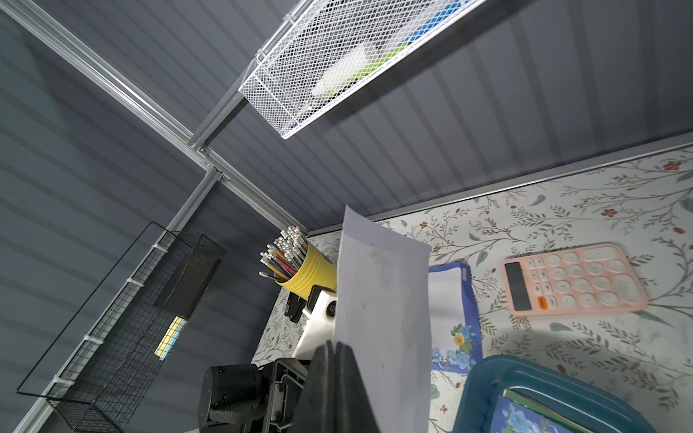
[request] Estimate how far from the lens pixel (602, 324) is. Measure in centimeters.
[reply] 33.5
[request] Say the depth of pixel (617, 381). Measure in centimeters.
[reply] 30.4
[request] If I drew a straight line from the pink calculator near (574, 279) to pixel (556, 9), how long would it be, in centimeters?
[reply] 33.5
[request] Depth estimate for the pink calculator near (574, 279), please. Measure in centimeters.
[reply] 36.6
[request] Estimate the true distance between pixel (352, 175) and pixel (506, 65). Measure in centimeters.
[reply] 38.6
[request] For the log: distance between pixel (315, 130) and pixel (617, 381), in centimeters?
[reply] 60.5
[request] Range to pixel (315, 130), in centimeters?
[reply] 60.6
